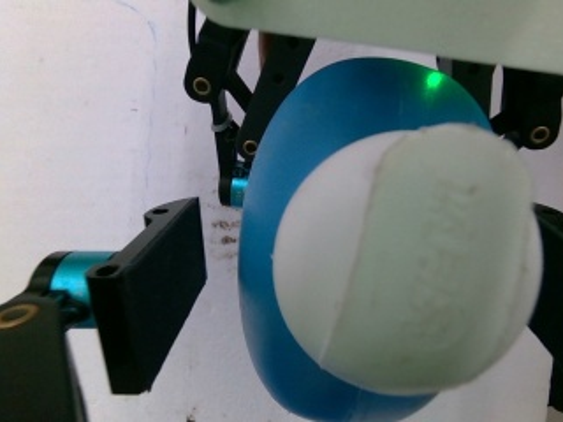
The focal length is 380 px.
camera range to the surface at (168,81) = 279 mm
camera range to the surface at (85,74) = 284 mm
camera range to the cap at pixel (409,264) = 48 mm
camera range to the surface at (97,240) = 286 mm
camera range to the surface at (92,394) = 289 mm
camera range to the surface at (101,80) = 283 mm
